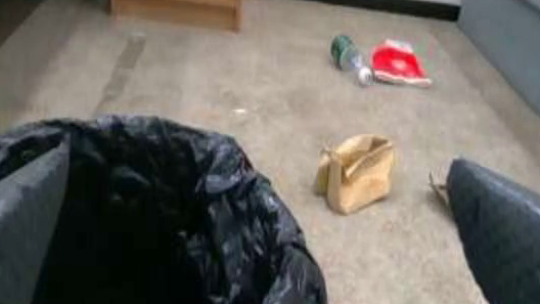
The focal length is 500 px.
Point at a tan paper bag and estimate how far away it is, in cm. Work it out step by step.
Pixel: (354, 168)
Endpoints: (315, 191), (395, 155)
Size in the image = √((395 − 315)² + (191 − 155)²) = 88 px
Physical size ≈ 16.8 cm
Depth = focal length × physical size ÷ size in the image = 500 × 16.8 ÷ 88 = 95.5 cm
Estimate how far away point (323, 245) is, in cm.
81.2
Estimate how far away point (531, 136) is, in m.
1.20
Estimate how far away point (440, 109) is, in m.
1.26
